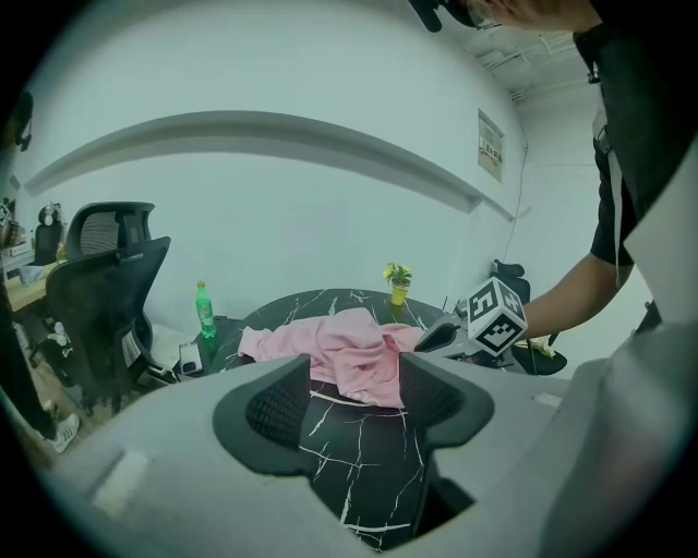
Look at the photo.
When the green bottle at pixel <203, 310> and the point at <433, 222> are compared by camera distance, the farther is the point at <433, 222>.
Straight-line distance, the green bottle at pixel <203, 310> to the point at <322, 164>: 893 mm.
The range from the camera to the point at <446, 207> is 1108 mm.
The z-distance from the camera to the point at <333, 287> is 1007 mm.
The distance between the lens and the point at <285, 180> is 756 mm.
